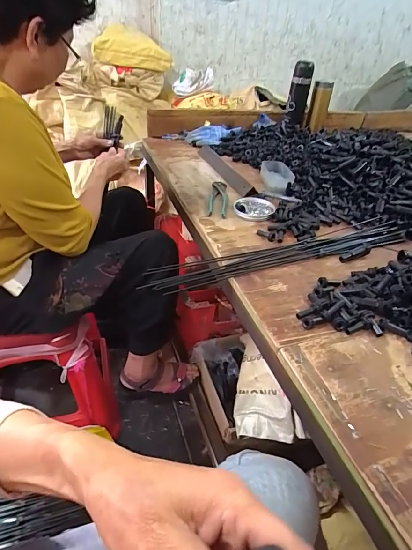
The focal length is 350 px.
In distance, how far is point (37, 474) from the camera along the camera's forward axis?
0.23 meters

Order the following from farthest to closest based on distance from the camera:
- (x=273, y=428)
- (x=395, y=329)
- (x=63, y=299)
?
(x=273, y=428)
(x=63, y=299)
(x=395, y=329)

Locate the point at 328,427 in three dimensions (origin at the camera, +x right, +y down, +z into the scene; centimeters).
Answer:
(13.4, 16.7, 38.2)

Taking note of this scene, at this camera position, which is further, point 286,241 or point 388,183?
point 388,183

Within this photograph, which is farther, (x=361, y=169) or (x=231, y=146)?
(x=231, y=146)

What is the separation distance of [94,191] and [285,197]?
459 millimetres

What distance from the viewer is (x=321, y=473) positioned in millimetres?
991

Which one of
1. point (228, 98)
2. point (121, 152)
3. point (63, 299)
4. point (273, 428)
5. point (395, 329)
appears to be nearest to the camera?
point (395, 329)

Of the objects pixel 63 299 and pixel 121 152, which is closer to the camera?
pixel 63 299

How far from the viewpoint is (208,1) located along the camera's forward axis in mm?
2223

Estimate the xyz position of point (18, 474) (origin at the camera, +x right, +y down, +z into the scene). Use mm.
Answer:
(-130, 138, 242)

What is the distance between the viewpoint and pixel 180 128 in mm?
1106

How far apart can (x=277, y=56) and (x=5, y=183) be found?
2.47 metres

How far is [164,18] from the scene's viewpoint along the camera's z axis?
2.13 metres

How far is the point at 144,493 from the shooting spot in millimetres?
183

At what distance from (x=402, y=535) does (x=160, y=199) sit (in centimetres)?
109.6

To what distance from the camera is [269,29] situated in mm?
2336

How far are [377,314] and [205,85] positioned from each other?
196.2cm

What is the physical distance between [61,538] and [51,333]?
1.561ft

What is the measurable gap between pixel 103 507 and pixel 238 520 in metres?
0.07

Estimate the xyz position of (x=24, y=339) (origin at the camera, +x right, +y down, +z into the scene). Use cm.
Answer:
(-41.3, 14.6, 79.5)

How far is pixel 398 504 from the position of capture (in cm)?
32.3

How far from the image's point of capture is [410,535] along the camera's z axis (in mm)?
301
